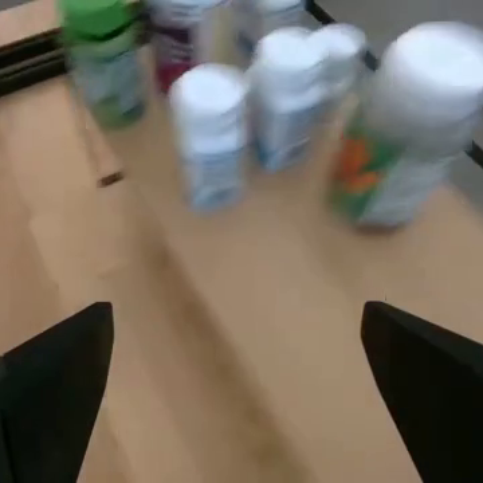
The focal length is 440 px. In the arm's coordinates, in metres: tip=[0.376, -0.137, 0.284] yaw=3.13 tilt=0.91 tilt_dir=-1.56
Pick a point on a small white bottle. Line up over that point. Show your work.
Small white bottle: pixel (287, 69)
Where the gripper would land: (220, 449)
Error right in the picture ≈ 0.042 m
Error up in the picture ≈ 0.178 m
Picture right, in the arm's axes = (cos(yaw), sin(yaw)) = (cos(3.13), sin(3.13)) = (-1.000, 0.012)
Picture up, in the arm's axes = (-sin(yaw), cos(yaw)) = (-0.012, -1.000)
Move = error right × picture right + error up × picture up = 0.042 × (-1.000, 0.012) + 0.178 × (-0.012, -1.000) = (-0.044, -0.177) m
Target = tip + move = (0.376, -0.137) + (-0.044, -0.177) = (0.332, -0.314) m
Length of the move = √((-0.044)² + (-0.177)²) = 0.182 m
Lined up before moving (within 0.02 m)? 0.182 ≥ 0.02, so no
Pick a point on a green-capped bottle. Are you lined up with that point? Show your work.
Green-capped bottle: pixel (99, 27)
Where the gripper would land: (220, 449)
Error right in the picture ≈ -0.073 m
Error up in the picture ≈ 0.218 m
Picture right, in the arm's axes = (cos(yaw), sin(yaw)) = (cos(3.13), sin(3.13)) = (-1.000, 0.012)
Picture up, in the arm's axes = (-sin(yaw), cos(yaw)) = (-0.012, -1.000)
Move = error right × picture right + error up × picture up = -0.073 × (-1.000, 0.012) + 0.218 × (-0.012, -1.000) = (0.070, -0.219) m
Target = tip + move = (0.376, -0.137) + (0.070, -0.219) = (0.446, -0.356) m
Length of the move = √(0.070² + (-0.219)²) = 0.230 m
Lined up (within 0.02 m)? 0.230 ≥ 0.02, so no
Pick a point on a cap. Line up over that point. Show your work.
Cap: pixel (444, 62)
Where the gripper would land: (220, 449)
Error right in the picture ≈ 0.105 m
Error up in the picture ≈ 0.136 m
Picture right, in the arm's axes = (cos(yaw), sin(yaw)) = (cos(3.13), sin(3.13)) = (-1.000, 0.012)
Picture up, in the arm's axes = (-sin(yaw), cos(yaw)) = (-0.012, -1.000)
Move = error right × picture right + error up × picture up = 0.105 × (-1.000, 0.012) + 0.136 × (-0.012, -1.000) = (-0.107, -0.135) m
Target = tip + move = (0.376, -0.137) + (-0.107, -0.135) = (0.269, -0.272) m
Length of the move = √((-0.107)² + (-0.135)²) = 0.172 m
Lined up before moving (within 0.02 m)? 0.172 ≥ 0.02, so no
